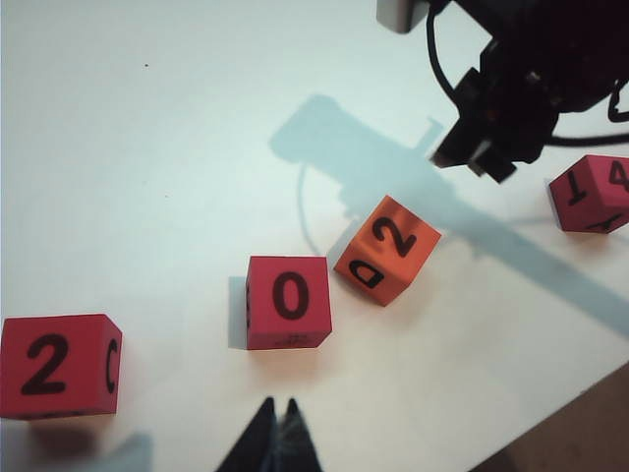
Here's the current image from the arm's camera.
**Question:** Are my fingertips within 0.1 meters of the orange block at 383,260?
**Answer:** No.

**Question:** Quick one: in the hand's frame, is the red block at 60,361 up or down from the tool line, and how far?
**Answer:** 0.095 meters down.

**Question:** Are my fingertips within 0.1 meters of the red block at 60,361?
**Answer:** No.

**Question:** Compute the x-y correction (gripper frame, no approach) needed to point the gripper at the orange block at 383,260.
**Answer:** 0.049 meters right, then 0.081 meters down.

